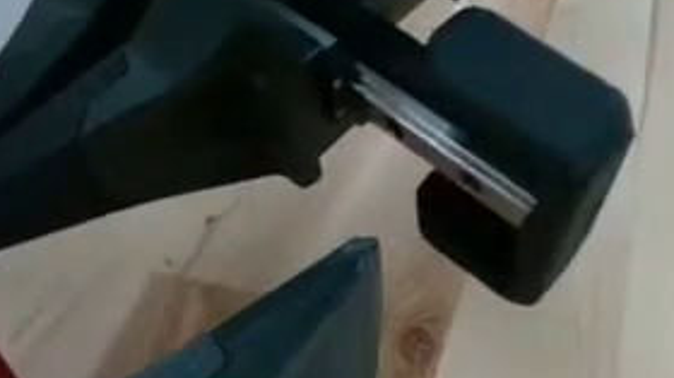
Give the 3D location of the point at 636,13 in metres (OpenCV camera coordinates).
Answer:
(0.137, -0.080, 0.337)

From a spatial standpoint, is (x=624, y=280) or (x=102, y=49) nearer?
(x=102, y=49)

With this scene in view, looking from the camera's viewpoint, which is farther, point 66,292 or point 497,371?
point 66,292

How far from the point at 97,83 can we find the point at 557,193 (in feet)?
0.294

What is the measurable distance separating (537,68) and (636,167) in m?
0.136

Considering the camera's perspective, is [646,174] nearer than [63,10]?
No

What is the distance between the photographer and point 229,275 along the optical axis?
22.7cm

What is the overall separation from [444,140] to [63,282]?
0.128 meters

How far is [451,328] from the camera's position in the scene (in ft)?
0.676

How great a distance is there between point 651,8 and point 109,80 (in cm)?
27.0

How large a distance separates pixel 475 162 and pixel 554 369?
0.076 metres

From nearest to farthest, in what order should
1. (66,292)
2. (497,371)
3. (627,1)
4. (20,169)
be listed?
(20,169), (497,371), (66,292), (627,1)

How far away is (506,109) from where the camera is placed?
13.0 cm

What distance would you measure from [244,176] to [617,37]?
0.671ft

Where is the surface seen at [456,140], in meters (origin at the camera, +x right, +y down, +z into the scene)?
(0.023, -0.009, 0.147)

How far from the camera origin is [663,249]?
0.222m

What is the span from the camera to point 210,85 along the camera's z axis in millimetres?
158

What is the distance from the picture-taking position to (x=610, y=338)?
0.653 feet

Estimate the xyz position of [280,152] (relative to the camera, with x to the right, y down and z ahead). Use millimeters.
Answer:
(-12, -8, 180)

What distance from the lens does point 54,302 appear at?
0.224 meters

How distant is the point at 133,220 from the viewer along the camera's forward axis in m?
0.248

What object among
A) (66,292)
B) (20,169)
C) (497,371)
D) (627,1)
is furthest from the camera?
(627,1)

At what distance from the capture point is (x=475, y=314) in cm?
21.0
